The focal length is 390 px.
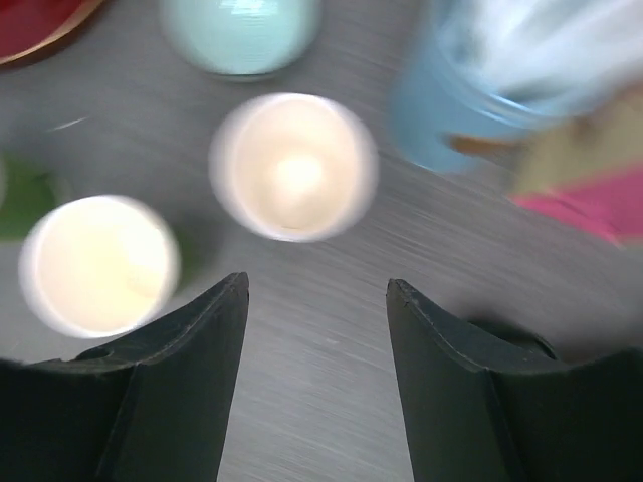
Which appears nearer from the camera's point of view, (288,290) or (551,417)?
(551,417)

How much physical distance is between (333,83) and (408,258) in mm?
176

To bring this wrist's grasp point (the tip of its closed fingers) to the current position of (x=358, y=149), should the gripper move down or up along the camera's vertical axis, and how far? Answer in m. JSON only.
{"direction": "up", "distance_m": 0.073}

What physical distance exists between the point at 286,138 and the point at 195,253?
0.545ft

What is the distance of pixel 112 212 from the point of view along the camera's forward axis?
243 mm

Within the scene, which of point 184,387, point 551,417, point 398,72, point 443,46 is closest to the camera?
point 551,417

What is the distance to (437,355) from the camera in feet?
0.277

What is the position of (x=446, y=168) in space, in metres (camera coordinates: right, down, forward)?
(0.111, -0.065, 0.354)

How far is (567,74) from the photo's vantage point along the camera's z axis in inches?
8.74

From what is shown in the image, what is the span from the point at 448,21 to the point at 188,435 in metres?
0.249

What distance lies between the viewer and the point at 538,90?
238 mm

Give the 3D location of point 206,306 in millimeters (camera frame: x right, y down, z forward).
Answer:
(-32, 18, 109)

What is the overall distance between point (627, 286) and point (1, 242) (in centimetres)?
56.3

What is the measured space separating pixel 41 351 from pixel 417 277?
0.341 meters

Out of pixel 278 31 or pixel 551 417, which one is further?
pixel 278 31

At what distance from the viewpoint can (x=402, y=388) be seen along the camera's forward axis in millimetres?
121

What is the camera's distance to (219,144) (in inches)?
14.09

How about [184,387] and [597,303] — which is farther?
[597,303]

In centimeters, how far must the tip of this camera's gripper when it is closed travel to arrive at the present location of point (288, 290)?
20.9

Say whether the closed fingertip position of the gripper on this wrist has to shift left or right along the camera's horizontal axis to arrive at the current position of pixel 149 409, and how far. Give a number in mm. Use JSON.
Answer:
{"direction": "left", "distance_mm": 27}

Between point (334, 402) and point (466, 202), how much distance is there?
8.65 inches

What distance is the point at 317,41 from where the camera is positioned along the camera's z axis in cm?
36.6

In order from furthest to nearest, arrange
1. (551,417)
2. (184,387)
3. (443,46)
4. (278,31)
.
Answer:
(278,31) > (443,46) > (184,387) > (551,417)

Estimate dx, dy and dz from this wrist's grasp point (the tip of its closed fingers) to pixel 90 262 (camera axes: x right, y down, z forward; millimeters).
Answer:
(-140, -4, 91)

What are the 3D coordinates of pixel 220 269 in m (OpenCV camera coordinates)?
(-0.092, 0.026, 0.353)

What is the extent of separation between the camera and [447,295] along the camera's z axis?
36.1 centimetres

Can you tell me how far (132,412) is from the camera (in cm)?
6.0
